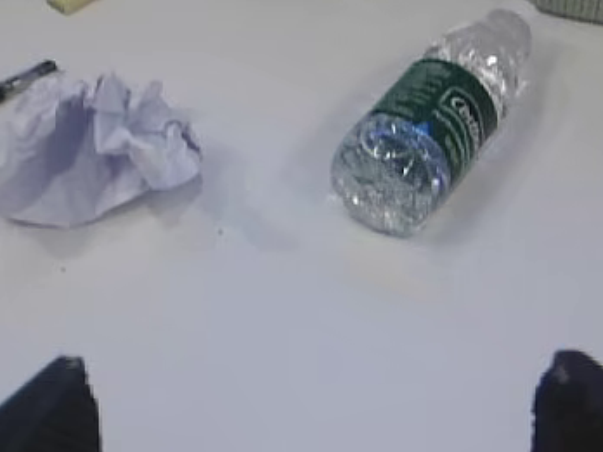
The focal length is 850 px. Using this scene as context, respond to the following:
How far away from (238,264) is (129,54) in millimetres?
200

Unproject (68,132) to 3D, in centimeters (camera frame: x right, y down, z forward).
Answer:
(-12.3, -5.0, 45.3)

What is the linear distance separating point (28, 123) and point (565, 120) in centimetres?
30.4

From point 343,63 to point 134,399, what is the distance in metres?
0.262

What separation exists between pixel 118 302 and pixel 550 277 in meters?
0.220

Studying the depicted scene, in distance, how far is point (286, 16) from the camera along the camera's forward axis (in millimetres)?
587

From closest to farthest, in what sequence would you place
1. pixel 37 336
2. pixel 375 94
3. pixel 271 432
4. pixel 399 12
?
pixel 271 432, pixel 37 336, pixel 375 94, pixel 399 12

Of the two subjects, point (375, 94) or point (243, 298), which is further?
point (375, 94)

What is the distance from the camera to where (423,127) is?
1.390 feet

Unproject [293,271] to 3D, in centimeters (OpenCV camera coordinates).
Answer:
(-0.4, 2.3, 44.3)

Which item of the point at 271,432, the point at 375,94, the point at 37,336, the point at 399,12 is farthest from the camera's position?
the point at 399,12

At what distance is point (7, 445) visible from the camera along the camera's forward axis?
0.092 metres

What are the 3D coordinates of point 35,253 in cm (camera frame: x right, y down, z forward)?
(-14.3, 1.5, 46.2)

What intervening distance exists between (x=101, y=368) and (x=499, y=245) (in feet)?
0.691

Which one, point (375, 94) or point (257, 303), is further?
point (375, 94)

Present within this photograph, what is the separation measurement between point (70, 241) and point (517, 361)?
0.243 metres

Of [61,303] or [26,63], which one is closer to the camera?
[61,303]

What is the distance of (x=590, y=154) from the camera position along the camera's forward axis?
484mm

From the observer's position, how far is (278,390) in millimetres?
398

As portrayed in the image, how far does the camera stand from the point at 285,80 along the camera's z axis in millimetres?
543

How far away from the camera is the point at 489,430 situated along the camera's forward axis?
37.8 centimetres

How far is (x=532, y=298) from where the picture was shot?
42.1cm

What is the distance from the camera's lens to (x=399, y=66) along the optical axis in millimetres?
545
